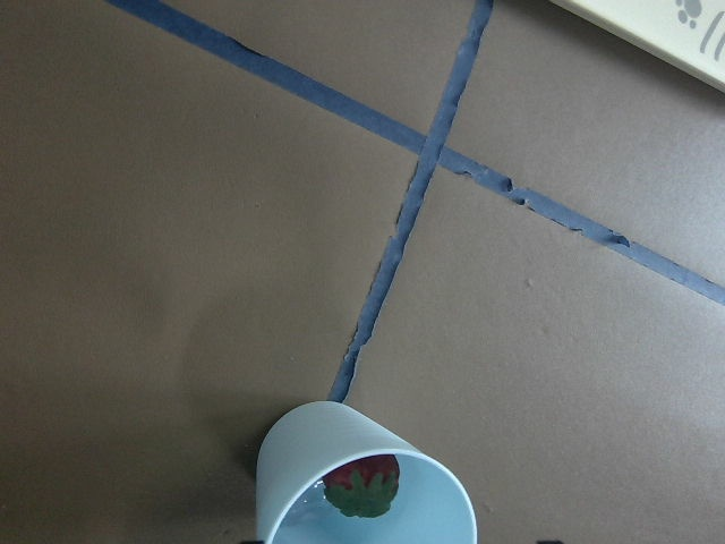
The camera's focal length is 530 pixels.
Roughly how far is the spot at (61, 300) from the spot at (86, 410) in the actual scene? 4.7 centimetres
ok so the spot at (671, 134) and the spot at (86, 410), which one is further away from the camera in this shot the spot at (671, 134)
What's the depth to the spot at (61, 300)? 21.3 centimetres
What is the true 3D distance from the spot at (37, 473) to the spot at (298, 190)? 16.1 centimetres
